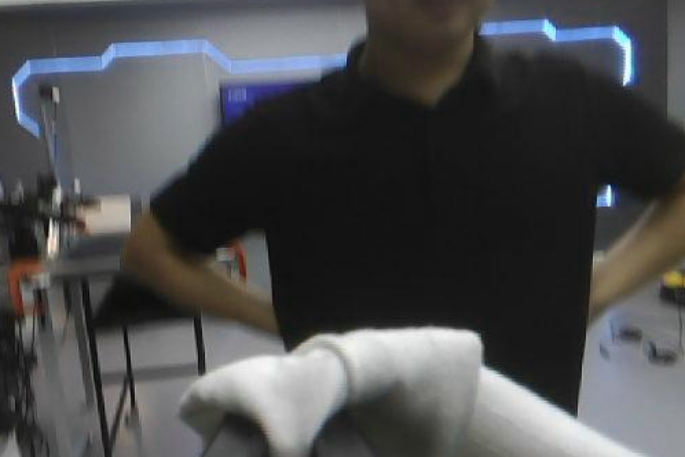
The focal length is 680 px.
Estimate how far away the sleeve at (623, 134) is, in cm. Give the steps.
Real size ≈ 9.2 cm
Opposite edges: (596, 171), (647, 103)
Size in the image = √((647 − 596)² + (171 − 103)²) = 85 px
Distance = focal length × real size / size in the image = 680 × 9.2 / 85 = 73.6 cm
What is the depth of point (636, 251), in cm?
79.2
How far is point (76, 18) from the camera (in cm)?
426.8
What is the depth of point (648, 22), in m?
4.523
